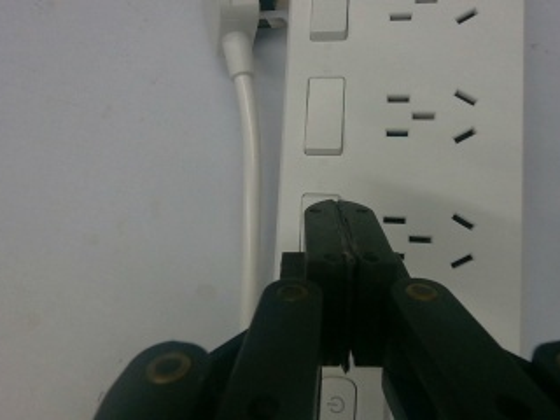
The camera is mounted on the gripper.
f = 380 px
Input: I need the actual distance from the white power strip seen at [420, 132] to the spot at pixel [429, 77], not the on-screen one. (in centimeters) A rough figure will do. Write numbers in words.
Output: two centimetres
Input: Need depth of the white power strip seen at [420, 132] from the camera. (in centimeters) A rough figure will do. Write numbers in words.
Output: thirteen centimetres
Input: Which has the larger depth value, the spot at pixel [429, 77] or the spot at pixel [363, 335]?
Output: the spot at pixel [429, 77]
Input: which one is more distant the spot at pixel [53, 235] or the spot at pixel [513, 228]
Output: the spot at pixel [53, 235]
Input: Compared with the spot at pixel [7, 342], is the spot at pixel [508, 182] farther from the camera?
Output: no
